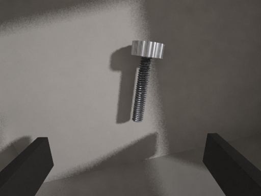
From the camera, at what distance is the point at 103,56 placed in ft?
0.317

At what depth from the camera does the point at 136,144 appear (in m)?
0.118

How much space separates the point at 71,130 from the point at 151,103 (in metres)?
0.064

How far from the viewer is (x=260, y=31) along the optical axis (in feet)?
0.321

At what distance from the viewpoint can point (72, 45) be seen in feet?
0.307

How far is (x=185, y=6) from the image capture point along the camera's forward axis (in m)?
0.091

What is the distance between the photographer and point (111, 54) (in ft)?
0.317

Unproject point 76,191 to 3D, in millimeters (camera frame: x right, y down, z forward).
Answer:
(-41, 70, 109)

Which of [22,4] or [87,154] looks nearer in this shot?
[22,4]

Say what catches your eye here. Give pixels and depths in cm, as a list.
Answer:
- bolt (143, 73): 8.9 cm
- bin (95, 83): 10.2 cm

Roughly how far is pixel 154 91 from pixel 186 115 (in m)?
0.032

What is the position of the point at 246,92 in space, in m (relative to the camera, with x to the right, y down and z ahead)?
(0.088, -0.004, 0.110)

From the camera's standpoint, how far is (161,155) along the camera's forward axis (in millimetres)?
123

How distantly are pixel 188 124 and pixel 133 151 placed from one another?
0.164ft

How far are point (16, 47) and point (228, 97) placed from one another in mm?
151

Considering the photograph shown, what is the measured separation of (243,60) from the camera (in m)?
0.103

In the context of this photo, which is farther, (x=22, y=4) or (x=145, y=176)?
(x=145, y=176)

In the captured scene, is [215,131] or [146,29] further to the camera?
[215,131]
